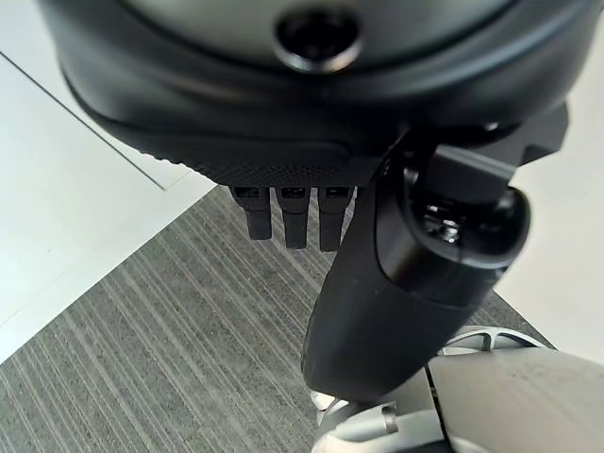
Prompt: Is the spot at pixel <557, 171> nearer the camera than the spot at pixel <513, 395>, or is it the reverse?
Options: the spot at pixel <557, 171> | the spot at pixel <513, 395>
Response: the spot at pixel <513, 395>

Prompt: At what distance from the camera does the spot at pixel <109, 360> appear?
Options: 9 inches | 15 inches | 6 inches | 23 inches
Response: 23 inches

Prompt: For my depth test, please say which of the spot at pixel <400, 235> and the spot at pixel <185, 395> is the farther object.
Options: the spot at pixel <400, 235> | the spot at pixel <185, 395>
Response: the spot at pixel <185, 395>

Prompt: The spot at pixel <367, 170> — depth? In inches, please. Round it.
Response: 3 inches.

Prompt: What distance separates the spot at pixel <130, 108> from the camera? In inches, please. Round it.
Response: 2 inches.

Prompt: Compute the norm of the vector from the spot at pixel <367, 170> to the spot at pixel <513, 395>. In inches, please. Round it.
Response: 5 inches.

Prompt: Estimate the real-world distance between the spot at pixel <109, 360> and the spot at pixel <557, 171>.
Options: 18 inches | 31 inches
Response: 31 inches

